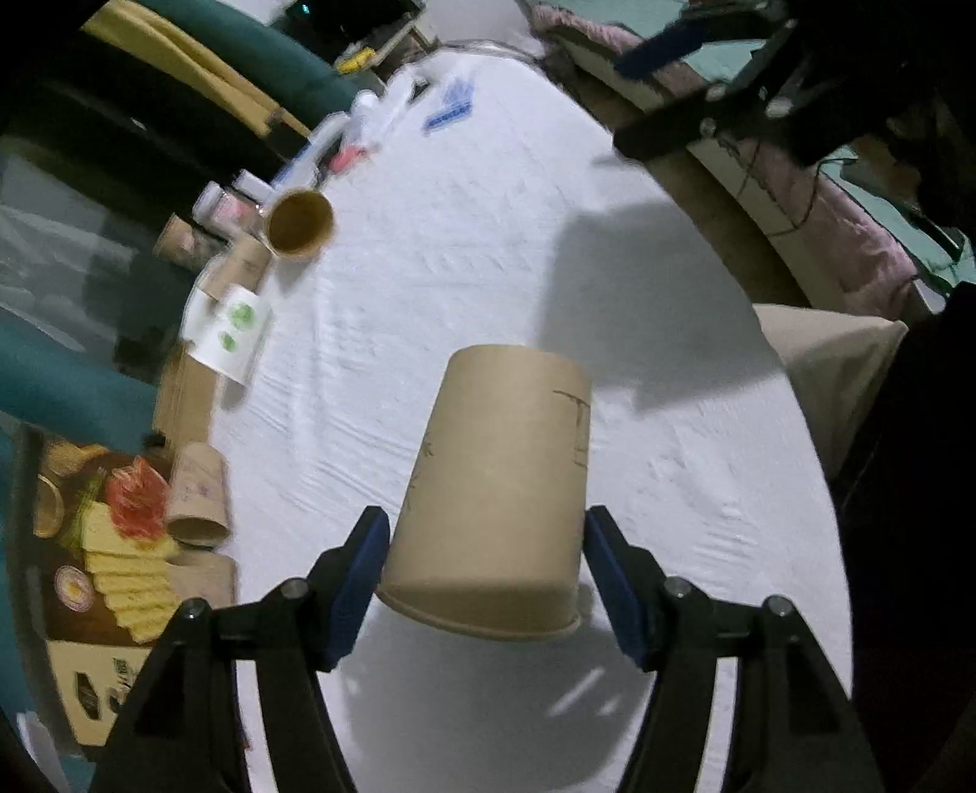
Determine whether the brown paper cup is narrower than 0.07m. Write 1 for yes and 0 for no. -> 1
Depth of the brown paper cup from the viewer? Give it in meters. -> Approx. 0.099m
What's the range from the camera to the white tablecloth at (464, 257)? Give it in meters. -> Approx. 0.220m
